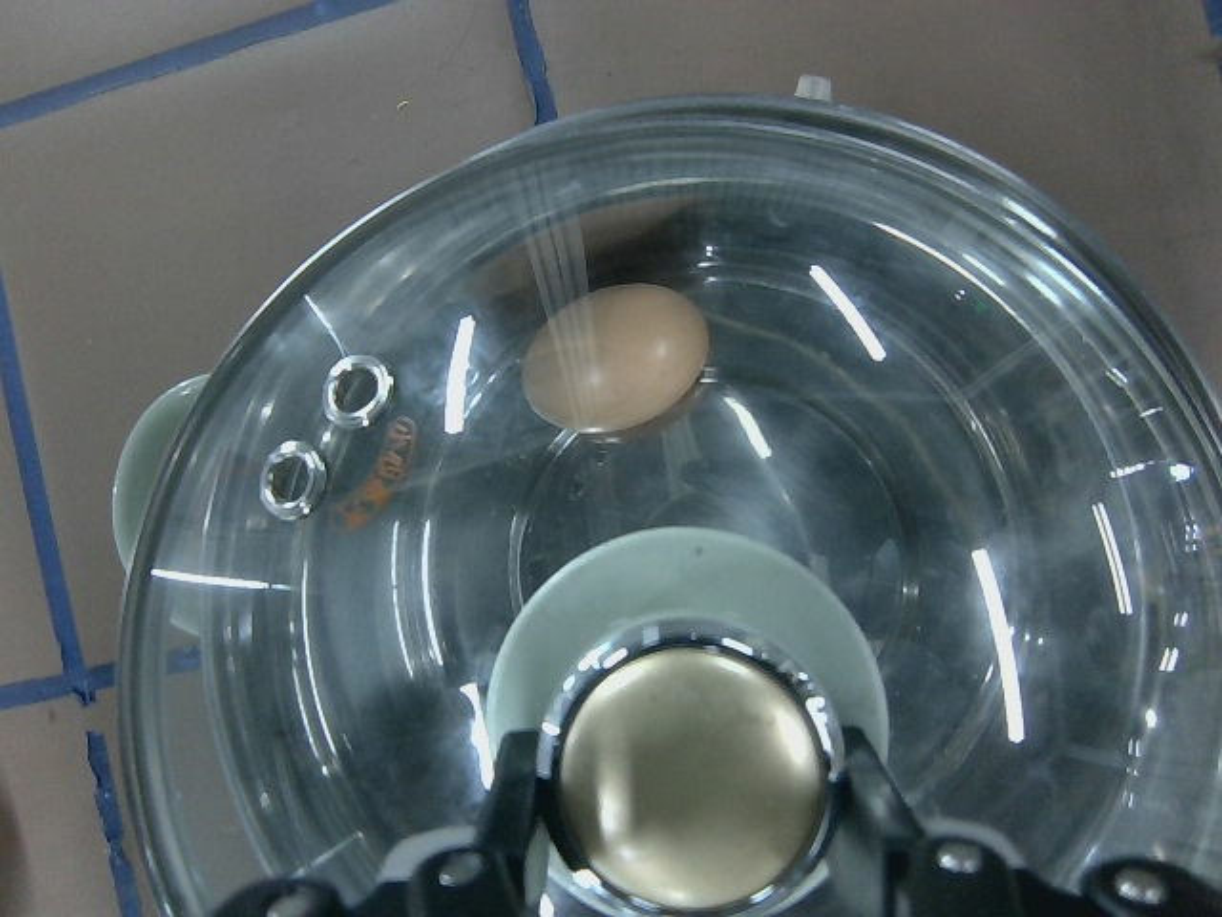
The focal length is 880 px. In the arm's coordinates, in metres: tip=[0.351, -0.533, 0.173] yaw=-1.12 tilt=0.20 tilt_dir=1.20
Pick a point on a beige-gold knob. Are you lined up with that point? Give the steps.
Beige-gold knob: at (692, 770)
Spot straight below the gripper: (681, 785)
Offset right in the picture ≈ 0.003 m
Offset up in the picture ≈ 0.009 m
Picture right, in the arm's axes = (cos(yaw), sin(yaw)) = (cos(-1.12), sin(-1.12)) = (0.436, -0.900)
Picture up, in the arm's axes = (-sin(yaw), cos(yaw)) = (0.900, 0.436)
Move = offset right × picture right + offset up × picture up = 0.003 × (0.436, -0.900) + 0.009 × (0.900, 0.436) = (0.009, 0.001) m
Target = tip + move = (0.351, -0.533) + (0.009, 0.001) = (0.360, -0.532) m
Distance to move = √(0.009² + 0.001²) = 0.009 m
Lined up (within 0.02 m)? 0.009 < 0.02, so yes
